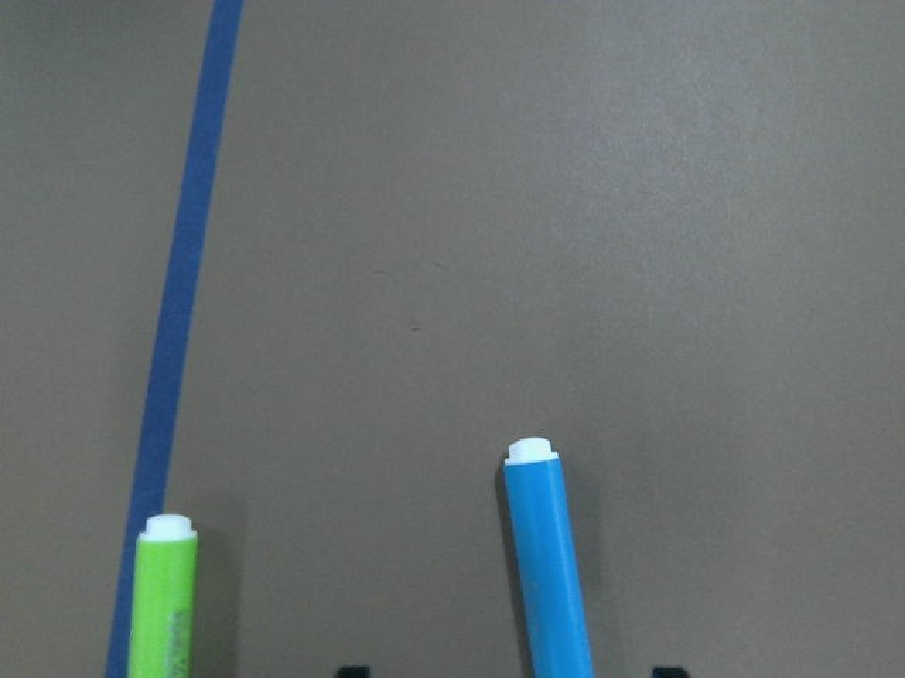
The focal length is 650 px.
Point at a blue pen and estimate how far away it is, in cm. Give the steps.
Pixel: (532, 469)
Endpoints: (518, 564), (574, 555)
Size in pixels = √((574 − 518)² + (564 − 555)²) = 57 px
Actual size ≈ 1.5 cm
Depth = focal length × actual size / size in pixels = 650 × 1.5 / 57 = 17.1 cm
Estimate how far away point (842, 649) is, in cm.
18.0
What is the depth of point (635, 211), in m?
0.203
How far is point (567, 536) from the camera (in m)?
0.173
